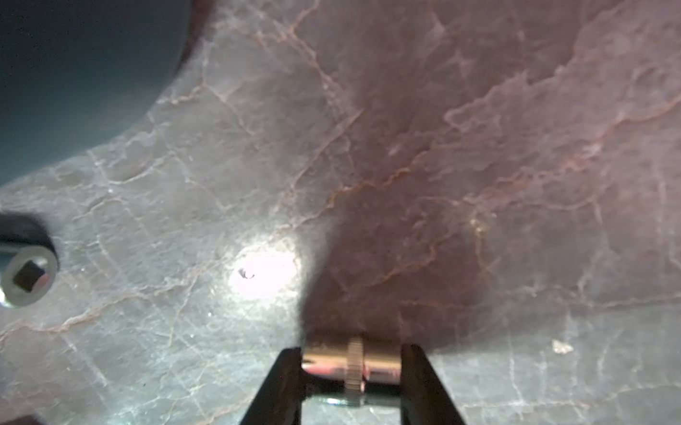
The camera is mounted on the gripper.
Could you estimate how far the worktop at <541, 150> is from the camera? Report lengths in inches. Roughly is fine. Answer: 3
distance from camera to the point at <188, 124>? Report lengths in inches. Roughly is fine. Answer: 3
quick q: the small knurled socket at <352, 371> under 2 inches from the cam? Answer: no
